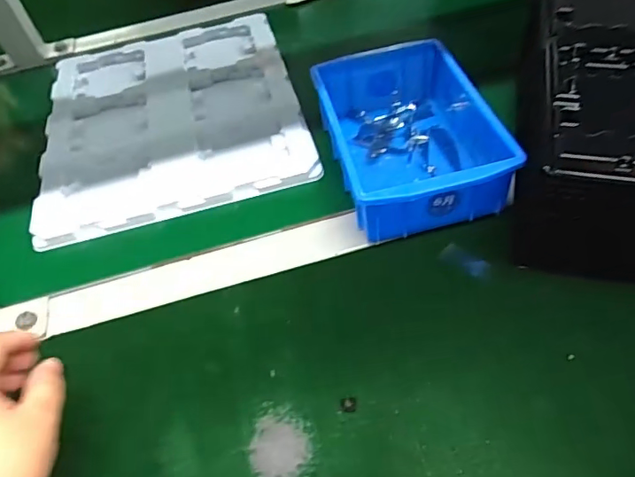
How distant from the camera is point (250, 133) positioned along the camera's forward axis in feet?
1.758

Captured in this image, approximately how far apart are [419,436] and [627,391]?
134 mm

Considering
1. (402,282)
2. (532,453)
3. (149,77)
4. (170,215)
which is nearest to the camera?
(532,453)

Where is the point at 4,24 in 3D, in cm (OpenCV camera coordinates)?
(-40.8, -27.9, 66.2)

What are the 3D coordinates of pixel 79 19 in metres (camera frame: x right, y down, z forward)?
(-0.419, -0.386, 0.892)

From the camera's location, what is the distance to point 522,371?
35.3 centimetres

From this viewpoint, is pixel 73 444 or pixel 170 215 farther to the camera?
pixel 170 215

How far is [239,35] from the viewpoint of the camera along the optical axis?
0.662 meters

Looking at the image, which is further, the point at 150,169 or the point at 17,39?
the point at 17,39

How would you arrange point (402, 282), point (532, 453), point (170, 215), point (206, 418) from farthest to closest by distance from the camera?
1. point (170, 215)
2. point (402, 282)
3. point (206, 418)
4. point (532, 453)

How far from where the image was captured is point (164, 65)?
2.104 ft

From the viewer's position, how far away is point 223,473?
32.7cm

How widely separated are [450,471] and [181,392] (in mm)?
189

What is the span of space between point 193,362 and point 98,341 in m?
0.080

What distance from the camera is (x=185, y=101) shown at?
58.4 centimetres

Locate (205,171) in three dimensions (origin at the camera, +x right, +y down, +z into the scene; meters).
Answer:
(-0.111, -0.067, 0.505)

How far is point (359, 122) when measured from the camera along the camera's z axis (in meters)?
0.525

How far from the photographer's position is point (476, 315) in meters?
0.387

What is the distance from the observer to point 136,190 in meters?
0.501

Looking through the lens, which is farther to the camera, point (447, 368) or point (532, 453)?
point (447, 368)

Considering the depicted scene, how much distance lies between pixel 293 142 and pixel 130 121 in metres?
0.199

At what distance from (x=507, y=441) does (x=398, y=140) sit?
0.962 feet

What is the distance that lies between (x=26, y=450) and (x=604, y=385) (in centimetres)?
34.5
